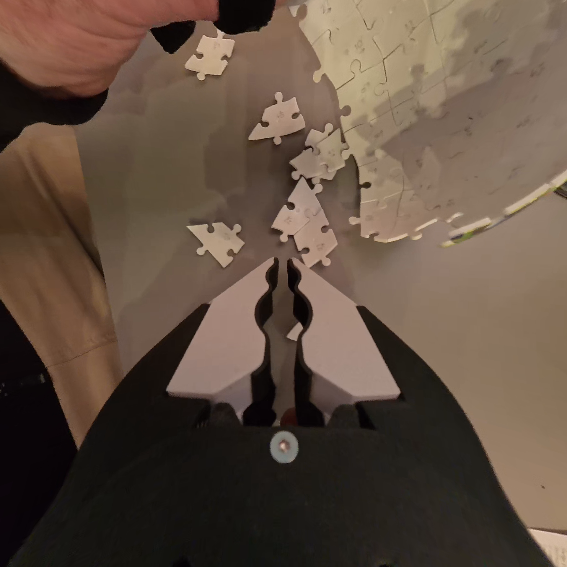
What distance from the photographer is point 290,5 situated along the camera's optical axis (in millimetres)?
109

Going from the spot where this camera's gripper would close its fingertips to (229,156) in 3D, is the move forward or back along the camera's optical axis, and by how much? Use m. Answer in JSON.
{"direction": "forward", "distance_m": 0.023}

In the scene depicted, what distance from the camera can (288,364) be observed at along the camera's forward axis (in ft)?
0.539

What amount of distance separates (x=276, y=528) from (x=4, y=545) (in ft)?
0.834

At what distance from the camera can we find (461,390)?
0.495ft

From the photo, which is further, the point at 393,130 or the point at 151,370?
the point at 393,130

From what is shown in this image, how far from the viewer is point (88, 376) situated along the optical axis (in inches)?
7.52

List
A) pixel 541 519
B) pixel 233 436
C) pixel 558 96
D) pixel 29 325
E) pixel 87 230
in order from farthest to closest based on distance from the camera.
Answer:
pixel 87 230
pixel 29 325
pixel 541 519
pixel 558 96
pixel 233 436

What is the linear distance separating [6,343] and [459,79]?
0.338m

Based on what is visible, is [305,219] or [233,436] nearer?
[233,436]

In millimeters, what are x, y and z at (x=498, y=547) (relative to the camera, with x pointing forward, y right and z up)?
(38, 34, -42)

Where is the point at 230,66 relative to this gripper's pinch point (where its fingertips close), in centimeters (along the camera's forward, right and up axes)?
(2.6, -4.0, 14.8)

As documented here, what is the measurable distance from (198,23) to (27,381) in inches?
11.77

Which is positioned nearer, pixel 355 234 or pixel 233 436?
pixel 233 436

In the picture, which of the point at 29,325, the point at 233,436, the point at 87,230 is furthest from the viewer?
the point at 87,230

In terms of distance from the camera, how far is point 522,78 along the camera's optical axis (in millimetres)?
101

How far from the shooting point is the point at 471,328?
15.2 centimetres

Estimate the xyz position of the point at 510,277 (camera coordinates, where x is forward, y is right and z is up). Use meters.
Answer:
(0.151, 0.144, 0.004)

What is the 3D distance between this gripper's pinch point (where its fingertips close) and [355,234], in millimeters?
53

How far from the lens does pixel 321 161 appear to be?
16.6cm

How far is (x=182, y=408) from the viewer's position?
0.060 metres

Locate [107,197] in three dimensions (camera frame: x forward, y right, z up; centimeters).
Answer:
(18.6, -13.7, 6.7)

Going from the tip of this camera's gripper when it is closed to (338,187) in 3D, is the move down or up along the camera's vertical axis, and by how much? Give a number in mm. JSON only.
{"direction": "up", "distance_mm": 52}

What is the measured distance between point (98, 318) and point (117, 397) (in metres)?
0.178

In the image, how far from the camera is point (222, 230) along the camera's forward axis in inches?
6.81

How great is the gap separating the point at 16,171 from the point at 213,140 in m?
0.193

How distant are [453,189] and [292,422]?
0.171 meters
